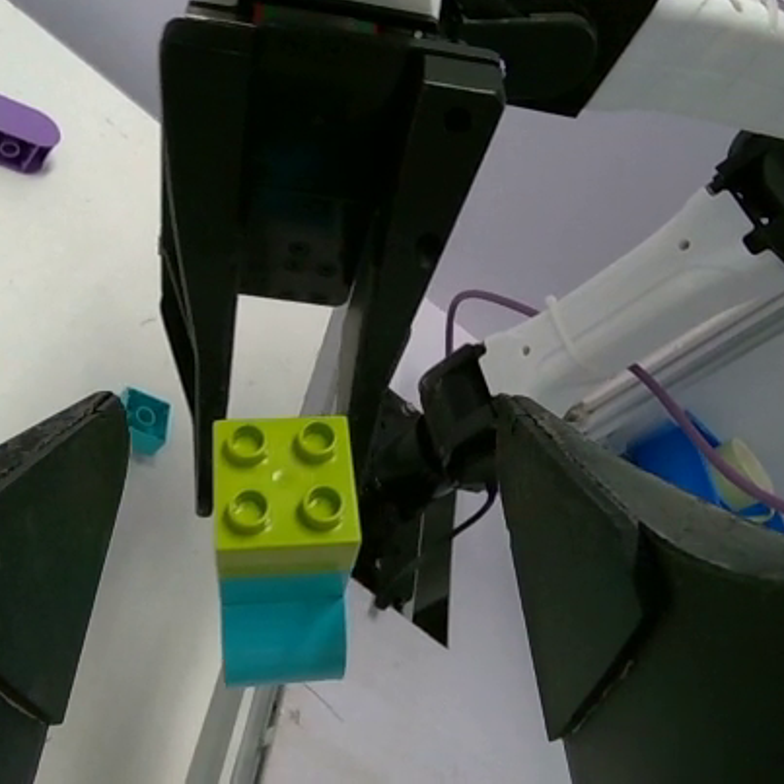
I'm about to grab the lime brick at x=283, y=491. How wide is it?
~3.1 cm

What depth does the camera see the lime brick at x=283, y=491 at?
~16.9 cm

